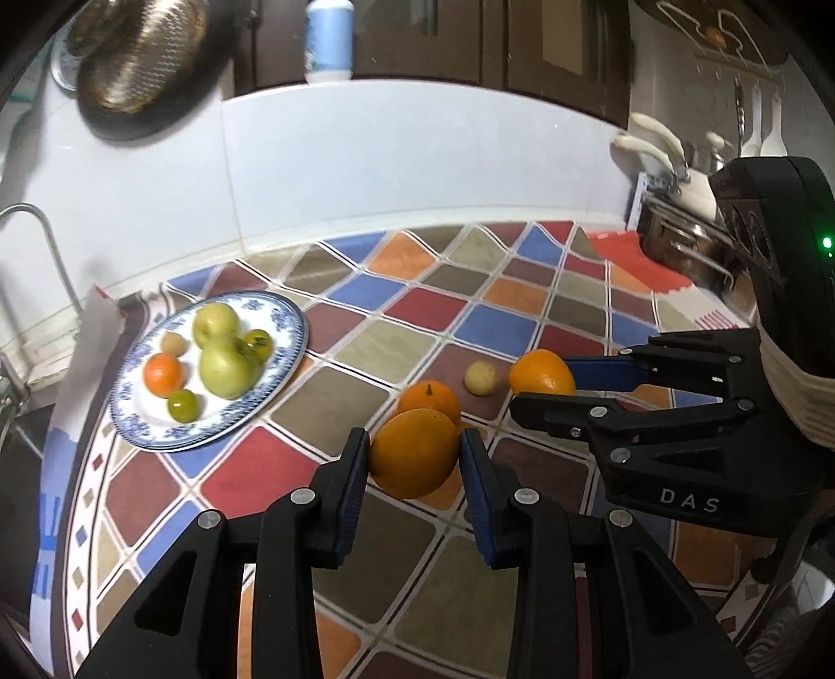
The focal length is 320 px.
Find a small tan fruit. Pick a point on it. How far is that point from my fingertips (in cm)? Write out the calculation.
Where the fingertips would meet: at (413, 438), depth ≈ 13.1 cm
Small tan fruit: at (479, 378), depth ≈ 22.5 cm
Forward = object depth - fingertip depth = 22.5 - 13.1 = 9.4 cm
Right of the fingertips ≈ 4.7 cm
Down from the fingertips ≈ -1.8 cm
Total distance = sqrt(forward^2 + right^2 + down^2) = sqrt(9.4^2 + 4.7^2 + (-1.8)^2) = 10.7 cm
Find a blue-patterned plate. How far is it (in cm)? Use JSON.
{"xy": [143, 420], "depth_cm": 19.6}
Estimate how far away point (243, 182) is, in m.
0.309
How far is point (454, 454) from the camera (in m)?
0.113
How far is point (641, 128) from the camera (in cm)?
43.8
